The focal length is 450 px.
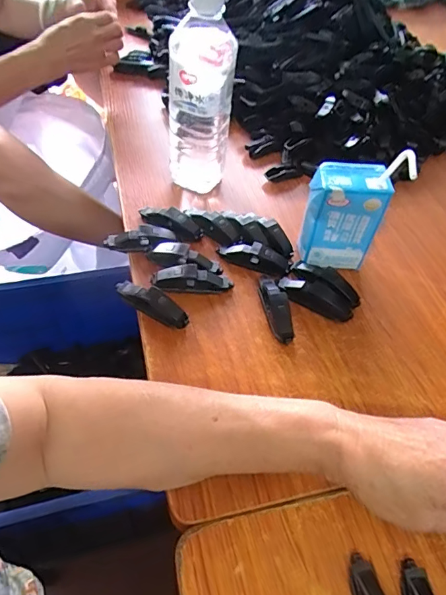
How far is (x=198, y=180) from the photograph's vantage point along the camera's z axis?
548mm

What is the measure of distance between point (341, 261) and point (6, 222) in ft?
2.909

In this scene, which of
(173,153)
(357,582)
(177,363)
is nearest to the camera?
(357,582)

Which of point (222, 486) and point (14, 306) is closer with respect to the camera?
point (222, 486)

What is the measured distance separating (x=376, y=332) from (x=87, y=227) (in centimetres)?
44.1

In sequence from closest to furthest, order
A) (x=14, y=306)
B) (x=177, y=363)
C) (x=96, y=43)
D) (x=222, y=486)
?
1. (x=222, y=486)
2. (x=177, y=363)
3. (x=96, y=43)
4. (x=14, y=306)

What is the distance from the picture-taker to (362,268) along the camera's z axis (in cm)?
48.9

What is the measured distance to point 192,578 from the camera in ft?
0.963

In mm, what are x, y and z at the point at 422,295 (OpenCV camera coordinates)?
(213, -2, 476)

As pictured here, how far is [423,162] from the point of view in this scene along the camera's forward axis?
0.641 m

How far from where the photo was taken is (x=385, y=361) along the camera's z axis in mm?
416

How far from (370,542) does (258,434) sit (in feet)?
0.375

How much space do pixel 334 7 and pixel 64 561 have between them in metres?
1.013

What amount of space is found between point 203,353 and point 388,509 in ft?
0.625

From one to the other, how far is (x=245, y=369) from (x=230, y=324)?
5.2cm

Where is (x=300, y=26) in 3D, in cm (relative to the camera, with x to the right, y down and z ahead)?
(11.9, -41.7, 68.5)

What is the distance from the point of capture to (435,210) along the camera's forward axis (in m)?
0.576

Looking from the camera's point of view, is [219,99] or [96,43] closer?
[219,99]

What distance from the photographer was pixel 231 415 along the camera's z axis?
31.1cm

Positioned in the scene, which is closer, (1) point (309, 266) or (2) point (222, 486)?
(2) point (222, 486)

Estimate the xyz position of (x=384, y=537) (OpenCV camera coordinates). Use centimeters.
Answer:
(11.6, 17.2, 31.9)

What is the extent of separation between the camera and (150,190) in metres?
0.565

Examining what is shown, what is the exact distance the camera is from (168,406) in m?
0.310
